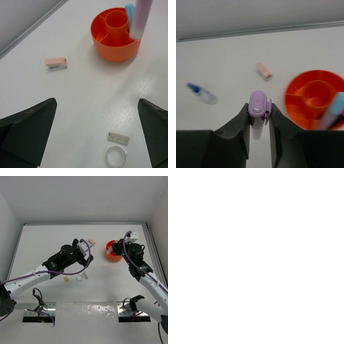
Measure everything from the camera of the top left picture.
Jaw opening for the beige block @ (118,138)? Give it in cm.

Looks like 2.2 centimetres.

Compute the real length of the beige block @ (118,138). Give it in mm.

around 55 millimetres

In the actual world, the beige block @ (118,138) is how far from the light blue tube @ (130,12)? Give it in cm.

Somewhere around 32.8 centimetres.

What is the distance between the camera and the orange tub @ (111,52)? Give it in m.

That's 0.373 metres.

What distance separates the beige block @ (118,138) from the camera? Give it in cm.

Depth: 35.0 centimetres.

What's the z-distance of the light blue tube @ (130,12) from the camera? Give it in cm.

It's roughly 35.5 centimetres from the lens.

